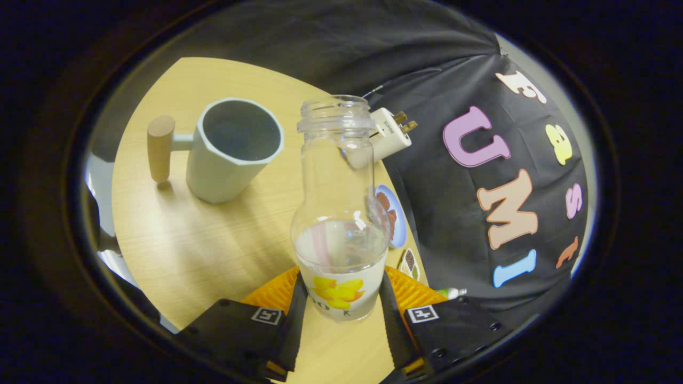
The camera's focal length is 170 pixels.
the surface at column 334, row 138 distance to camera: 8 cm.
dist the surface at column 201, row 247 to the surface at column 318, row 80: 84 cm.
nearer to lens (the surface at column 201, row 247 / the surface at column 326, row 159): The surface at column 326, row 159.
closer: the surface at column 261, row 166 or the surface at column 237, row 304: The surface at column 237, row 304.
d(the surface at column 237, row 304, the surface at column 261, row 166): 12 cm.
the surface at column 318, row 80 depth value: 62 cm.
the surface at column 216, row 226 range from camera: 16 cm.
